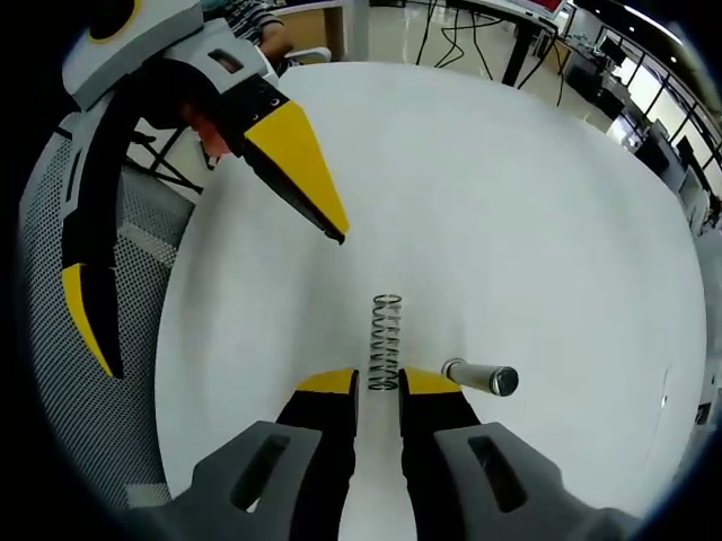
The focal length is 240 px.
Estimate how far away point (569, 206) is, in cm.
16.9
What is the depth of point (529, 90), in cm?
95.7
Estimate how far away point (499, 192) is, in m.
0.17
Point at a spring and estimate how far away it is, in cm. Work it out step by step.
Position in the image: (387, 304)
Edges: (371, 341), (399, 343)
Apparent span = √((399 - 371)² + (343 - 341)²) = 28 px
Real span ≈ 1.6 cm
Depth = focal length · real span / apparent span = 240 · 1.6 / 28 = 13.7 cm
